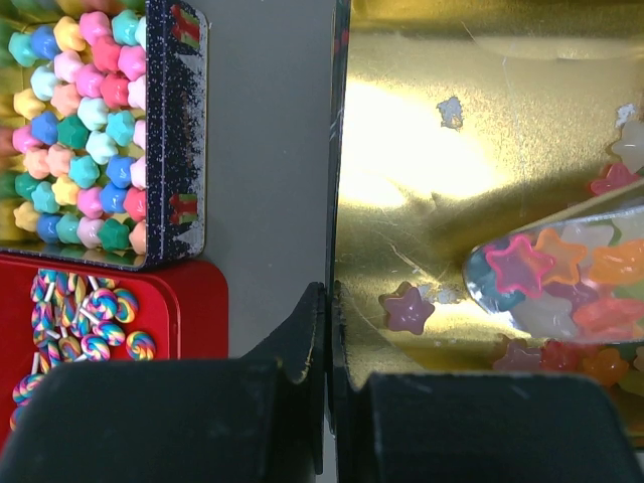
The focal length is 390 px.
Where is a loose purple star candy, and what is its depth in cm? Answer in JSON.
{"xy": [408, 308], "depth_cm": 19.4}
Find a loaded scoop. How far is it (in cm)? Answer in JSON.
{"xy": [564, 272], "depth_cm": 18.0}
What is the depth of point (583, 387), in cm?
3.3
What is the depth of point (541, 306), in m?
0.182
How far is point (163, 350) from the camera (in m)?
0.302
